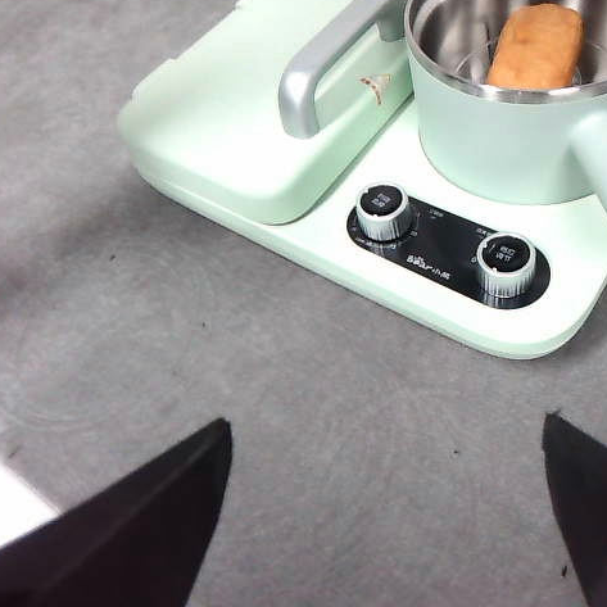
(1) If the orange-brown potato located at (537,45) were moved to the opposite side of the gripper, would it then be to the right of the gripper from the camera's view?
(A) yes
(B) no
Solution: B
(2) If you stood in front of the camera looking at it, would the orange-brown potato located at (537,45) be on your left?
(A) yes
(B) no
Solution: A
